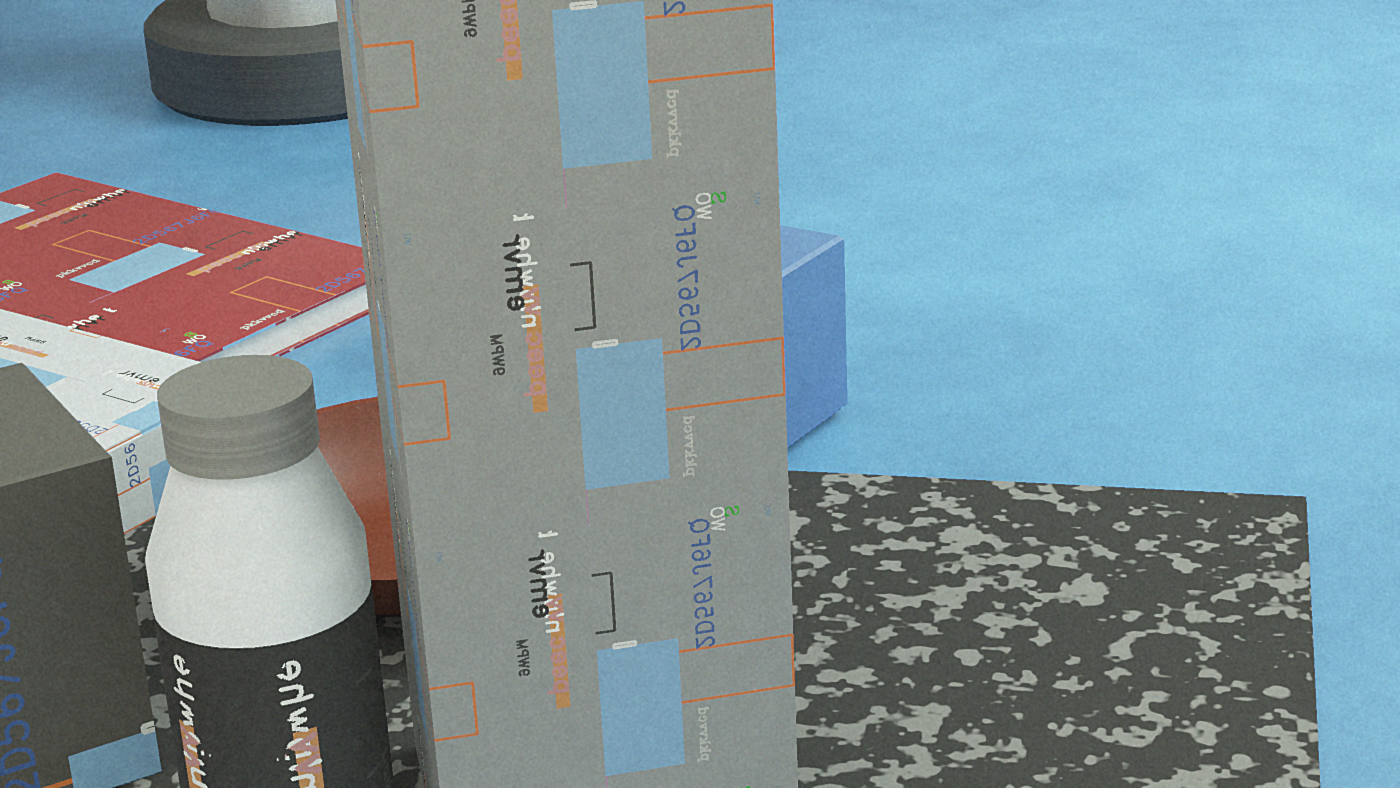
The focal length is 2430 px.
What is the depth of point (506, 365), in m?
0.45
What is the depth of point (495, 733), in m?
0.48
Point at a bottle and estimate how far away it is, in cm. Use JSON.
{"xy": [262, 589], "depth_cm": 46.7}
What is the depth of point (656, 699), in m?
0.49
